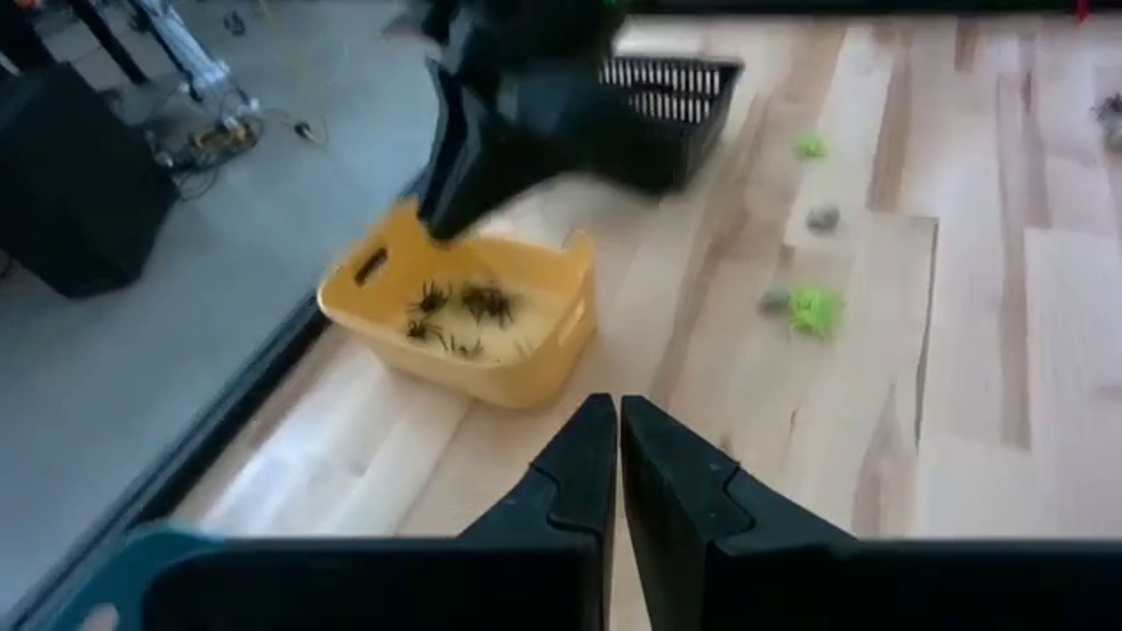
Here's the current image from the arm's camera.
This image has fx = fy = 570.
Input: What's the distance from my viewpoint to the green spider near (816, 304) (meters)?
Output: 0.324 m
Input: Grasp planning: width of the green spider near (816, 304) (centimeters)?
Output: 2.8 cm
